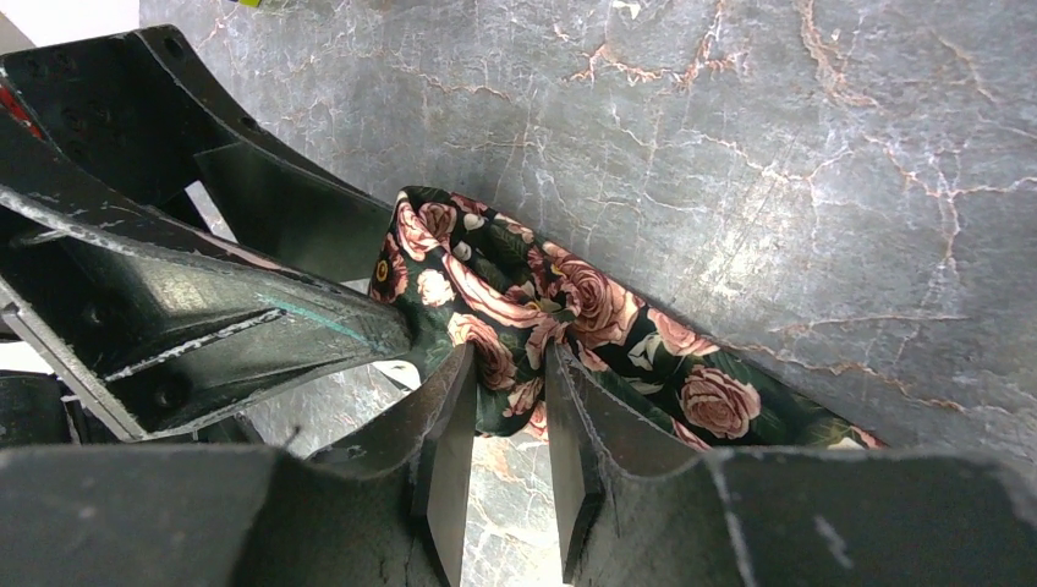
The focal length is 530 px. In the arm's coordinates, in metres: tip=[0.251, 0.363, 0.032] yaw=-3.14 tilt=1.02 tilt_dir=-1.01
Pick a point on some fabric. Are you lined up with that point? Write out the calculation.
Fabric: at (487, 287)
Going straight down, the gripper lands at: (510, 354)
Gap right in the image ≈ 0.001 m
Gap up in the image ≈ 0.019 m
Image right, in the arm's axes = (cos(yaw), sin(yaw)) = (cos(-3.14), sin(-3.14)) = (-1.000, -0.002)
Image up, in the arm's axes = (-sin(yaw), cos(yaw)) = (0.002, -1.000)
Move = gap right × image right + gap up × image up = 0.001 × (-1.000, -0.002) + 0.019 × (0.002, -1.000) = (-0.001, -0.019) m
Target = tip + move = (0.251, 0.363) + (-0.001, -0.019) = (0.250, 0.344) m
Distance to move = √((-0.001)² + (-0.019)²) = 0.019 m
Lined up (within 0.02 m)? 0.019 < 0.02, so yes
